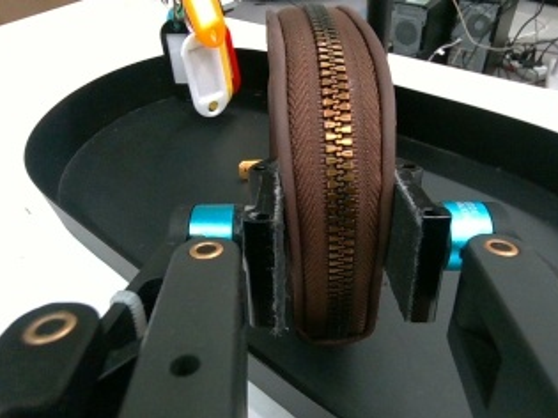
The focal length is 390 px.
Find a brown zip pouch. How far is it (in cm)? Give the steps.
Location: (330, 82)
Edge pixels: (280, 175), (392, 172)
Apparent span = √((392 − 280)² + (175 − 172)²) = 112 px
Physical span ≈ 2.7 cm
Depth = focal length × physical span / apparent span = 390 × 2.7 / 112 = 9.4 cm
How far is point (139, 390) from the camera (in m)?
0.045
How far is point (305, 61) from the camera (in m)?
0.093
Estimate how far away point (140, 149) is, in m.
0.226
